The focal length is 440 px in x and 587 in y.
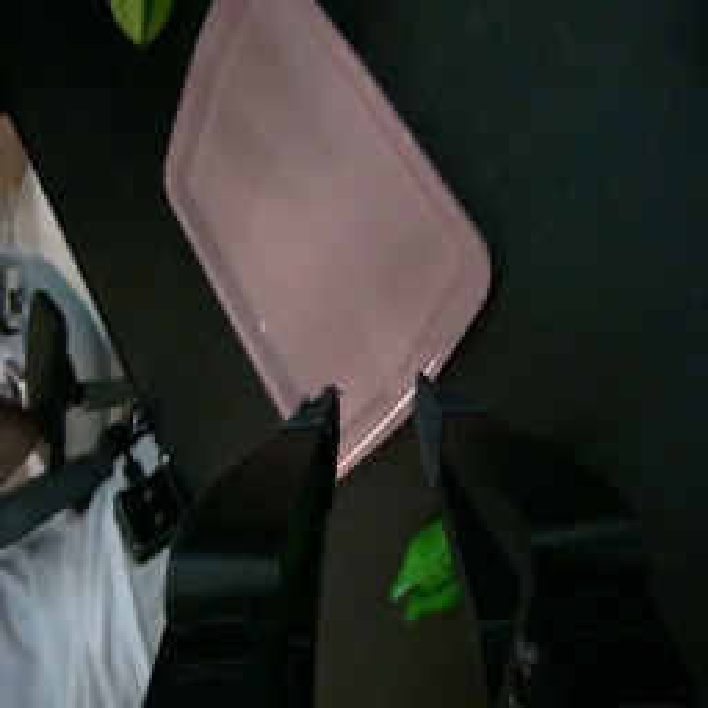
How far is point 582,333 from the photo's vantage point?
0.623 feet

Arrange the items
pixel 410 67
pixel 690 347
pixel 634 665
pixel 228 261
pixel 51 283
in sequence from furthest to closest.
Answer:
pixel 51 283, pixel 228 261, pixel 410 67, pixel 690 347, pixel 634 665

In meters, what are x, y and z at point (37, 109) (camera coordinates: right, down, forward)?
(-0.341, -0.194, 0.459)

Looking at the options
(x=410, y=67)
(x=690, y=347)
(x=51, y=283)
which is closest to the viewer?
(x=690, y=347)

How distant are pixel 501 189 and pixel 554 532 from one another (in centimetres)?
15.8

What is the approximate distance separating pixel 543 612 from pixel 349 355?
0.622ft

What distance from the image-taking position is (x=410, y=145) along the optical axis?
0.223m

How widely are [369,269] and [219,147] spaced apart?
138mm

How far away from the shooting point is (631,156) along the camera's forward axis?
175 millimetres

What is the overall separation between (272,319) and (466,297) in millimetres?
135

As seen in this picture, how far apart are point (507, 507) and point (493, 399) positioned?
0.140m

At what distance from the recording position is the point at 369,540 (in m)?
0.267

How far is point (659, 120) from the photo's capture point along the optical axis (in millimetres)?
169

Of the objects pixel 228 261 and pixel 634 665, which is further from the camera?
pixel 228 261

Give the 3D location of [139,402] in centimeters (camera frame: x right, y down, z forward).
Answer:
(-20.1, 3.5, 40.0)

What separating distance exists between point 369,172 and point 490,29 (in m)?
0.078

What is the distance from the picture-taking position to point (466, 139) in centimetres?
21.0

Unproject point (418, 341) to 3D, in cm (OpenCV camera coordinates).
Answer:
(3.3, -0.4, 22.9)

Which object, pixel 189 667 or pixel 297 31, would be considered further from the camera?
pixel 297 31

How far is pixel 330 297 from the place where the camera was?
26.0 centimetres

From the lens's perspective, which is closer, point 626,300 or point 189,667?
point 189,667

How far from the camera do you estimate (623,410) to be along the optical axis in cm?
18.4

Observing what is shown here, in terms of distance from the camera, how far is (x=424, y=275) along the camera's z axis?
224 mm
